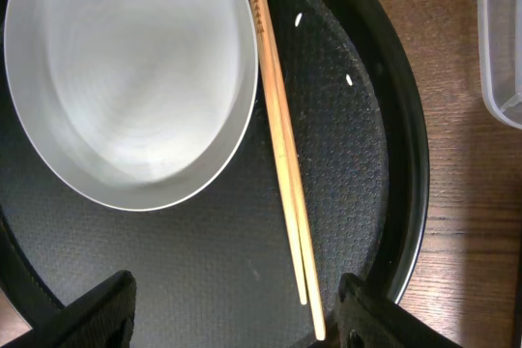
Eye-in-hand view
1. If I'm the end effector, what's the offset to the chopstick @ (x=282, y=139) from my fingertips?
a) right by 1.1 inches, then up by 0.5 inches, then forward by 4.0 inches
b) left by 1.1 inches, then up by 0.5 inches, then forward by 4.0 inches
a)
2. how much left or right till im lined up with the round black tray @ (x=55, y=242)
a) left by 6.2 inches
b) right by 6.2 inches
a)
3. Tool tip moves 10 inches along its heading. Still short of the round black tray afterwards?
a) Yes
b) No
b)
